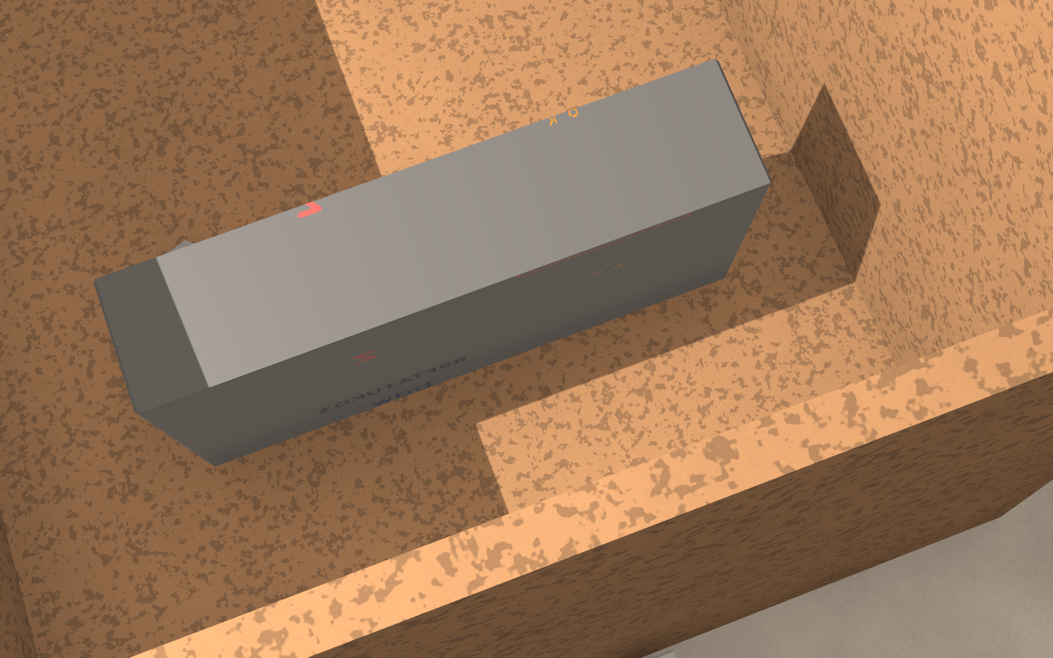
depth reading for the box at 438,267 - 36.8 centimetres
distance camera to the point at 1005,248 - 34.1 centimetres
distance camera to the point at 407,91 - 48.9 centimetres
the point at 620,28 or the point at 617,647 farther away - the point at 620,28
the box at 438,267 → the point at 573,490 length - 15.6 centimetres
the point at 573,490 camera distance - 22.0 centimetres
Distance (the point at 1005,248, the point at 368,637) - 19.9 centimetres
